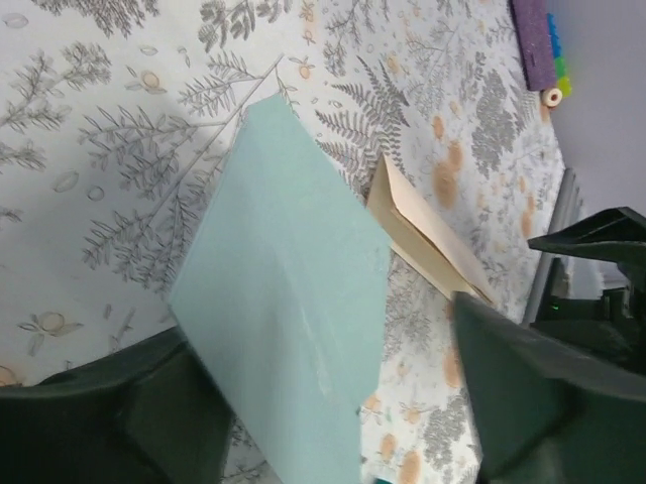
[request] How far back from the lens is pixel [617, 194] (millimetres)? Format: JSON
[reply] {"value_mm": 750}
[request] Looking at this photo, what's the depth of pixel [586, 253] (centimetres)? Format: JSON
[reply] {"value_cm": 33.4}
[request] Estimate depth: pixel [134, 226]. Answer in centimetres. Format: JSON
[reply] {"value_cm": 20.3}
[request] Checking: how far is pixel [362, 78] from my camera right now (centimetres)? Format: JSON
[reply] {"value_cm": 33.1}
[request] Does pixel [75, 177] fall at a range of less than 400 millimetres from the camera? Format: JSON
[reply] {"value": true}
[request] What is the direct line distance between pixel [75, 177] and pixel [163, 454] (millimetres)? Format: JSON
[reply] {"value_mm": 142}
